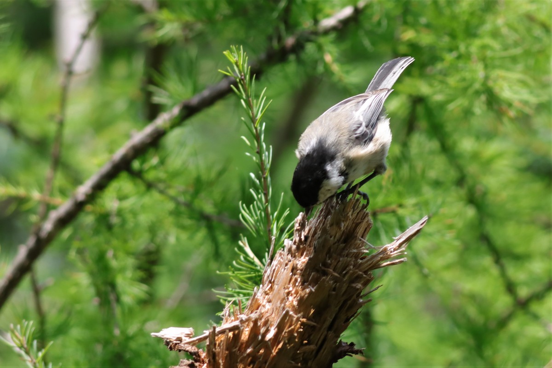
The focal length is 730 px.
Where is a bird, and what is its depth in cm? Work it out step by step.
Position in the image: (347, 142)
Edges: (301, 205), (408, 56)
Span in pixels = √((408 − 301)² + (205 − 56)²) = 183 px
True span ≈ 11.3 cm
Depth = focal length × true span ÷ span in pixels = 730 × 11.3 ÷ 183 = 45.1 cm
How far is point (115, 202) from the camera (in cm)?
49.7
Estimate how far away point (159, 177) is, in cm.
49.4
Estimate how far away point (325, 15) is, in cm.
47.8
